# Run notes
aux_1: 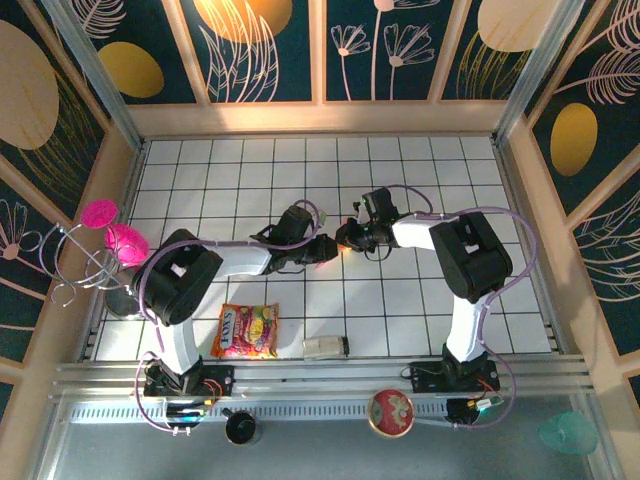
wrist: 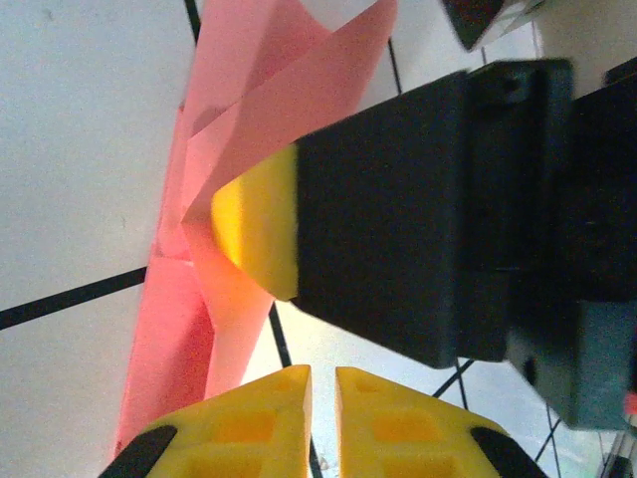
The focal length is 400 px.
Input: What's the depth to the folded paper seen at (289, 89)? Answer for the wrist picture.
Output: Roughly 5.6 inches.
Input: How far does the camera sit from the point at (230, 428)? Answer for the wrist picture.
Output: Approximately 2.8 inches.
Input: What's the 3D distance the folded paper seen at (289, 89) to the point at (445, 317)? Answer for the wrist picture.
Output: Looks like 4.1 inches.
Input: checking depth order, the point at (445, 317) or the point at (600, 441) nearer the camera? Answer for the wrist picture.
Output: The point at (445, 317) is nearer.
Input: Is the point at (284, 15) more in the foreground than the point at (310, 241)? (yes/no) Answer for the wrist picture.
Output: no
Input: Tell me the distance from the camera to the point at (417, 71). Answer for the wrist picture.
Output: It's 7.8 inches away.
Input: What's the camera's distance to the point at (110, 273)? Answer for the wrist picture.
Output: Estimated at 4.0 inches.
